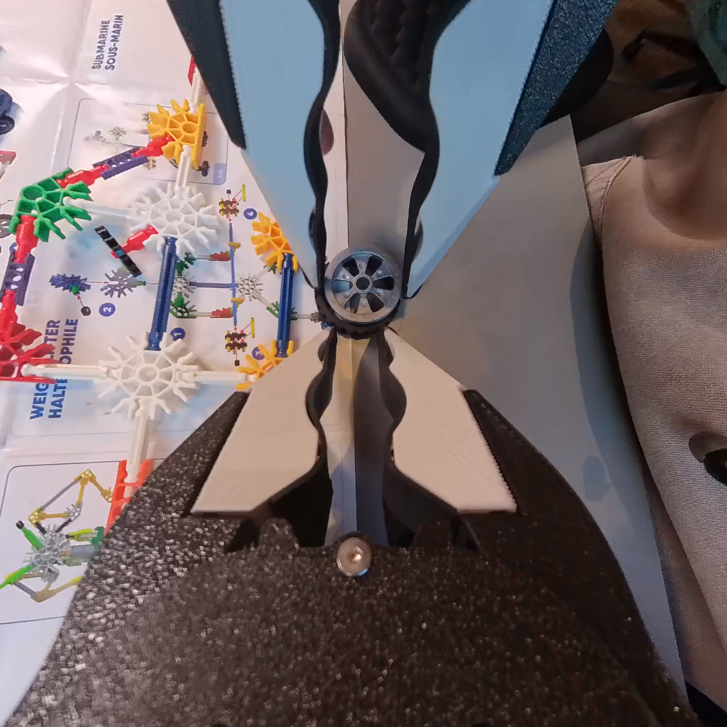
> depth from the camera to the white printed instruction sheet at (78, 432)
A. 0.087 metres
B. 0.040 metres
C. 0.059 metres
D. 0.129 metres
D.
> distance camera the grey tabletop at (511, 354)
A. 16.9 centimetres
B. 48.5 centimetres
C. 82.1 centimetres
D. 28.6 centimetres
A.
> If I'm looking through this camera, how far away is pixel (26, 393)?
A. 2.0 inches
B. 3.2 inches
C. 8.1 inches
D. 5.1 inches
D.
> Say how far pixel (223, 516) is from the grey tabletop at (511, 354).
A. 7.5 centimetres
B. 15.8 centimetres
B.
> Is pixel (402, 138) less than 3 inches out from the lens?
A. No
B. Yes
A.
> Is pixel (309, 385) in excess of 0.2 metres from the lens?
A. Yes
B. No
B.
